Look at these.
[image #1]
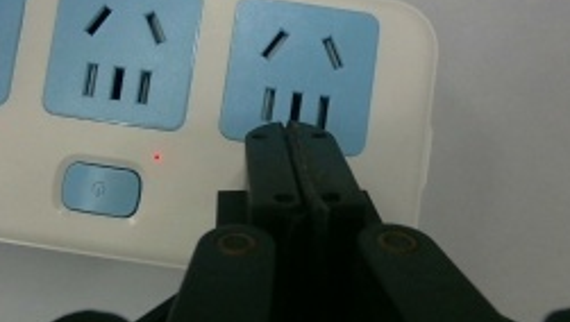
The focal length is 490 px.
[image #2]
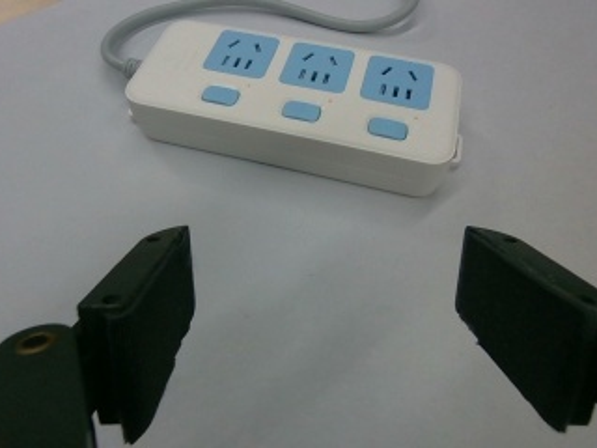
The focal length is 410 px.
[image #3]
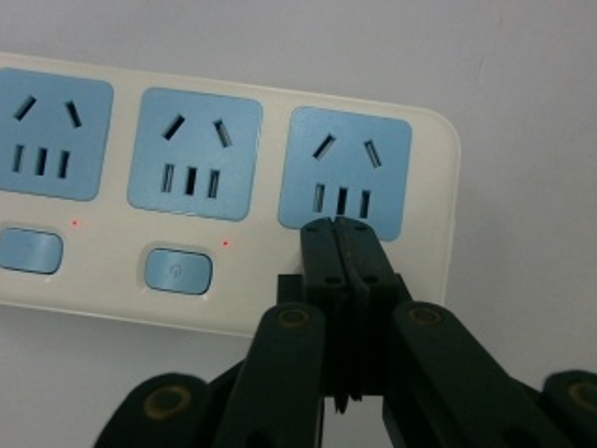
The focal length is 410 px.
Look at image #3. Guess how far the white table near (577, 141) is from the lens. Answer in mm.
Approx. 144 mm.
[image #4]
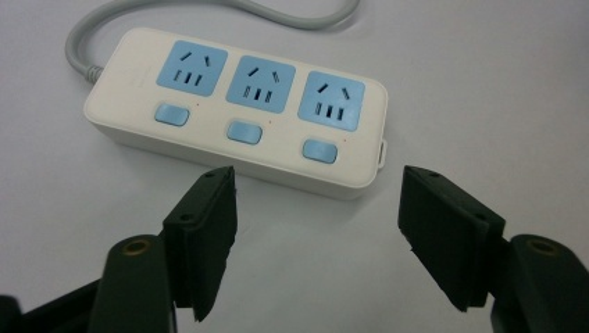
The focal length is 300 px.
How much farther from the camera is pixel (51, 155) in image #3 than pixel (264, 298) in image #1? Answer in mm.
50 mm.
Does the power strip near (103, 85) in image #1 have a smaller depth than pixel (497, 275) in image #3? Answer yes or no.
Yes.
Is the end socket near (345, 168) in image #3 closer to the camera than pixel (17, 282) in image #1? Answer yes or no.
Yes.
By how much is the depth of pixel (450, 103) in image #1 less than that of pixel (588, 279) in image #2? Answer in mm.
37 mm.
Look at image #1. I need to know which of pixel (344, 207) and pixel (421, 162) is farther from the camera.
Pixel (421, 162).
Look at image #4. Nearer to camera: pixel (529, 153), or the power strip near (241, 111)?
The power strip near (241, 111).
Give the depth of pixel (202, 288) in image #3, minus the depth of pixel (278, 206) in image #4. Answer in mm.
-70 mm.
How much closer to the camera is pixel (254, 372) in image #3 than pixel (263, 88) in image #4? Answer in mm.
115 mm.
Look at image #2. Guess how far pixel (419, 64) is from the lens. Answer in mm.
Approx. 214 mm.
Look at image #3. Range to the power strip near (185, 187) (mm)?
Approx. 112 mm.
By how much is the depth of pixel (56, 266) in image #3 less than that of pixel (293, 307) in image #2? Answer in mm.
66 mm.
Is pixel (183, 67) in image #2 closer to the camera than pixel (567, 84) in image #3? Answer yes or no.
No.
